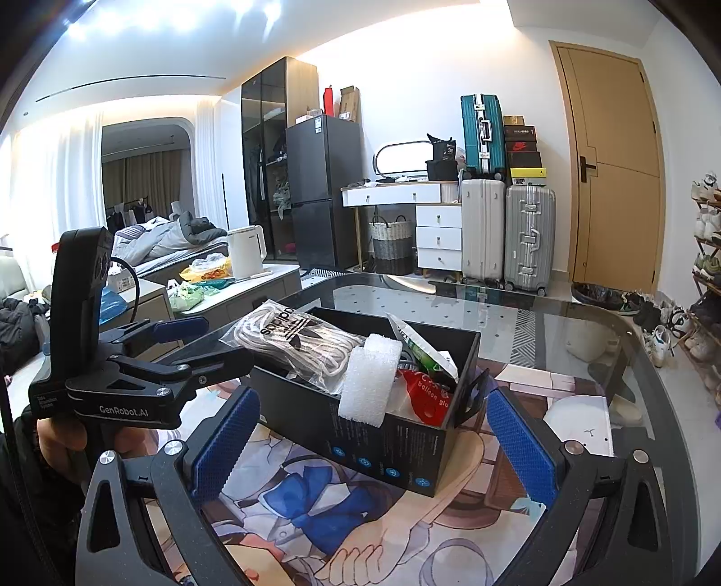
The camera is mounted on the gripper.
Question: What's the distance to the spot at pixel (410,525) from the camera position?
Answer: The depth is 14 cm.

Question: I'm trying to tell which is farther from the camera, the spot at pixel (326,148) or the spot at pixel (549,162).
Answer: The spot at pixel (326,148) lies farther out.

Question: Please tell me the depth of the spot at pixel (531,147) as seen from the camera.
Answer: The camera is 143 cm from the spot at pixel (531,147).

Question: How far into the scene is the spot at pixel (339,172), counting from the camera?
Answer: Approximately 220 cm.

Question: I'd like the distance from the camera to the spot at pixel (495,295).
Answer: I'd say 53 cm.

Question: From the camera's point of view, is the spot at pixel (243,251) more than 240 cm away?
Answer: no

